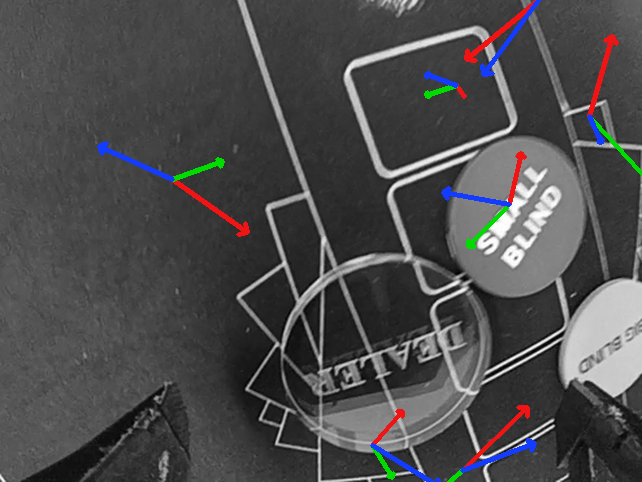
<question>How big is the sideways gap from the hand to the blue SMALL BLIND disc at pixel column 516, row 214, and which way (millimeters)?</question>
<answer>Right by 42mm</answer>
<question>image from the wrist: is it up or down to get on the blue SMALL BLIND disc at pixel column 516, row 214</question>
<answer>Up</answer>
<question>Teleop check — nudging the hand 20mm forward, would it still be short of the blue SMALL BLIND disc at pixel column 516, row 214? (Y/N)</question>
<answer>Y</answer>
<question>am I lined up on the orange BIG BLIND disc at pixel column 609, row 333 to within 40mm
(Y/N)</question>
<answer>N</answer>
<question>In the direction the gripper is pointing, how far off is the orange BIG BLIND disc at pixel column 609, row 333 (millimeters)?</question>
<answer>41mm</answer>
